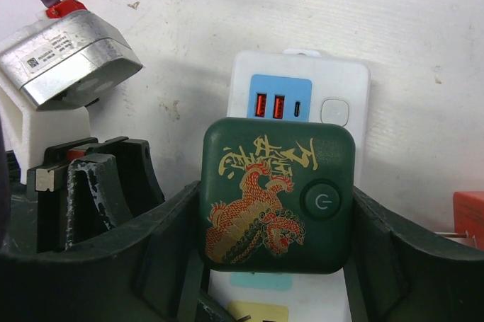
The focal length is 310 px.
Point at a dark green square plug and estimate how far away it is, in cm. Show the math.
Pixel: (276, 194)
Endpoints: (200, 193), (352, 201)
Size in the image = √((352 − 200)² + (201 − 193)²) = 152 px
Actual size ≈ 5.5 cm
Depth = focal length × actual size ÷ size in the image = 310 × 5.5 ÷ 152 = 11.2 cm
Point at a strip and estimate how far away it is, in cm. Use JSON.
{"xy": [336, 88], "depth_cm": 18.7}
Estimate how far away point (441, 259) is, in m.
0.054
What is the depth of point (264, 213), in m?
0.108
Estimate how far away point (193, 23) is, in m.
0.235
